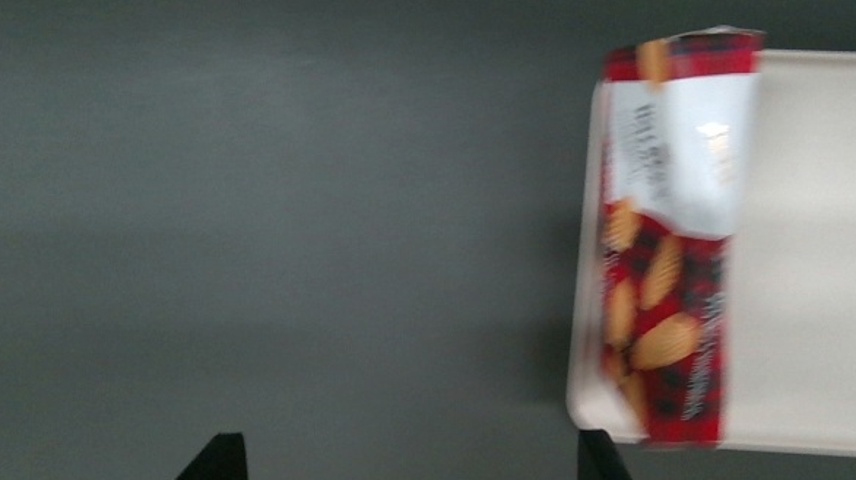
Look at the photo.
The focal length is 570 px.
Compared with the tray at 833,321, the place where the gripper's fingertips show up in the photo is lower.
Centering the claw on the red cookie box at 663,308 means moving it 11.5 centimeters right and 0.9 centimeters up.
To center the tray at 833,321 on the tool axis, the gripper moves 27.4 centimeters right and 2.9 centimeters down.
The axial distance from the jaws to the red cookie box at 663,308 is 11.0 centimeters.
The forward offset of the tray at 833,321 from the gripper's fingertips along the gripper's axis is 21.5 centimeters.
